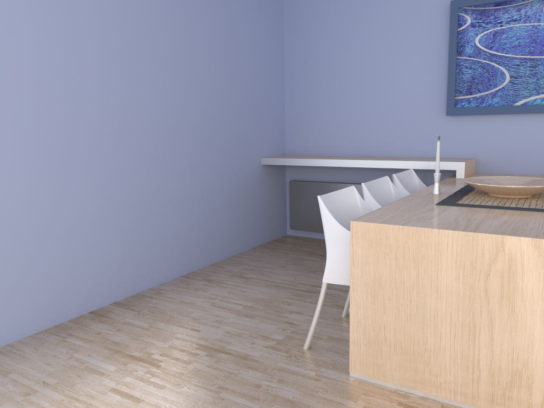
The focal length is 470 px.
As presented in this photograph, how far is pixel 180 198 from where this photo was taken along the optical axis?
358cm

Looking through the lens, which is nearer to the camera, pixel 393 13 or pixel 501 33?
pixel 501 33

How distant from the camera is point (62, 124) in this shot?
272cm

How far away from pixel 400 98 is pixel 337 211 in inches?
80.0

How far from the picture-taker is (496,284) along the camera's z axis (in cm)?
175

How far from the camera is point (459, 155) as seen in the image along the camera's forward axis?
3960 millimetres

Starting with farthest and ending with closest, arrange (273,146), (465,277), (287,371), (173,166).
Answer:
(273,146), (173,166), (287,371), (465,277)

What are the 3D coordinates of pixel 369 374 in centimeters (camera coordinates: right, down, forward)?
(43, 75, 209)

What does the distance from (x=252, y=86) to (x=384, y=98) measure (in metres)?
1.19

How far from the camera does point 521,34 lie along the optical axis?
3536mm

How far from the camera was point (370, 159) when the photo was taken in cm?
397

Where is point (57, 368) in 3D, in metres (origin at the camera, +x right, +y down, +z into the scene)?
(-1.03, 0.79, 2.26)

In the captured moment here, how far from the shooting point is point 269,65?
177 inches

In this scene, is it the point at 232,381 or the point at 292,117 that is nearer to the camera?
the point at 232,381

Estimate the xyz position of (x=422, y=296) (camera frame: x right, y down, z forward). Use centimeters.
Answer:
(61, 37, 191)

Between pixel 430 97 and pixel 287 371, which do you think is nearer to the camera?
pixel 287 371

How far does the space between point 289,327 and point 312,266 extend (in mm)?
1187

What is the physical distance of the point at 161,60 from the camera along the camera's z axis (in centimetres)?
332

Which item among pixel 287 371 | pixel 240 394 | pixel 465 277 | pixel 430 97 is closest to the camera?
pixel 465 277

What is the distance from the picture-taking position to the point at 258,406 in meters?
1.92

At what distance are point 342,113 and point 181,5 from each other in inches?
69.7

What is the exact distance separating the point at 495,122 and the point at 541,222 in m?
2.12

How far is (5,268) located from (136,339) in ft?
2.58
